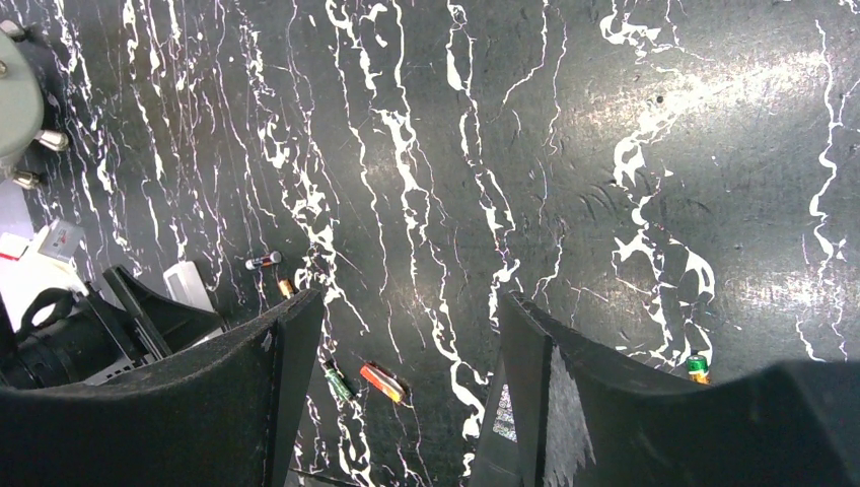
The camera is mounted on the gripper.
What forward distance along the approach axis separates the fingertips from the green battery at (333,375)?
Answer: 8.9 cm
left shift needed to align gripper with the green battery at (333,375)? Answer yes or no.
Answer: yes
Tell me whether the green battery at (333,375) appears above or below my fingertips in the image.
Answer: below
